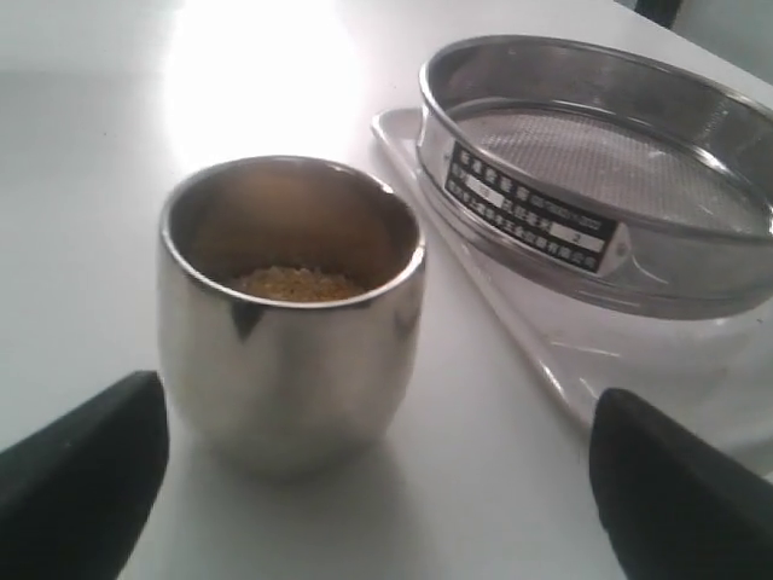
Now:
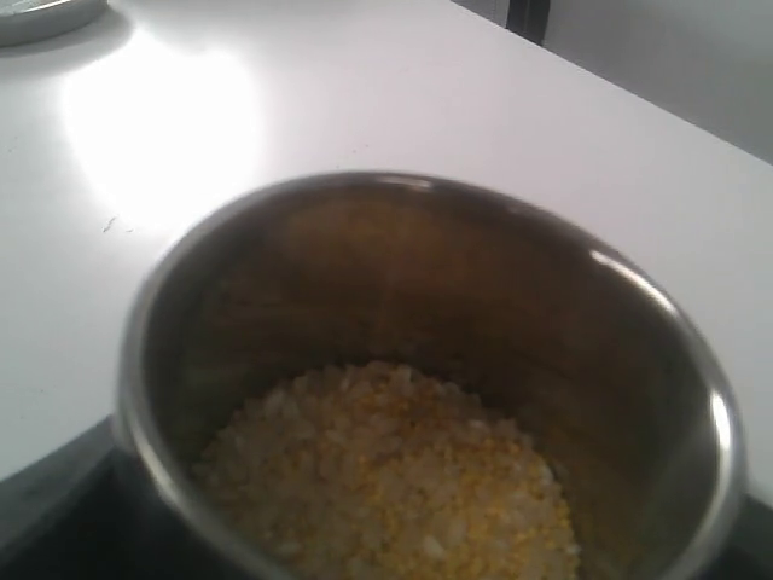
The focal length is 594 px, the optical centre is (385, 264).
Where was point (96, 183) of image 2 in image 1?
[302, 24]
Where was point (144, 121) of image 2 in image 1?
[338, 0]
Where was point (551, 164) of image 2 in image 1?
hidden
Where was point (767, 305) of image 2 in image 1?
out of view
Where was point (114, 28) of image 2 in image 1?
out of view
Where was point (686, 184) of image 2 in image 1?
out of view
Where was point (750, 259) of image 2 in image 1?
out of view
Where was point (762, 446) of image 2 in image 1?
out of view
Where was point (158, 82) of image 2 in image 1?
out of view
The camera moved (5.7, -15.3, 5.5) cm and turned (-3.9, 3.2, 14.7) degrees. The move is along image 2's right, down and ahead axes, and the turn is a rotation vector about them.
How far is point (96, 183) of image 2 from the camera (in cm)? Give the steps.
In image 1: (302, 24)
Lens distortion: small
Without the rotation = (302, 24) rotated by (3.9, -3.2, -14.7) degrees = (199, 8)
Disparity in y = 8 − 183 = -175 px
Pixels from centre = 8 − 264 = -256 px
Depth = (focal length × move down − pixels from centre × move ahead) ÷ disparity = (594 × (-15.3) − (-256) × 5.5) ÷ (-175) = (-9088.2 − (-1408)) ÷ (-175) = -7680.2 ÷ (-175) = 43.9 cm
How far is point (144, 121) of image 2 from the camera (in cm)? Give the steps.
In image 1: (338, 0)
Lens distortion: small
Without the rotation = (338, 0) rotated by (3.9, -3.2, -14.7) degrees = (229, -26)
Disparity in y = -26 − 121 = -147 px
Pixels from centre = -26 − 264 = -290 px
Depth = (focal length × move down − pixels from centre × move ahead) ÷ disparity = (594 × (-15.3) − (-290) × 5.5) ÷ (-147) = (-9088.2 − (-1595)) ÷ (-147) = -7493.2 ÷ (-147) = 51.0 cm
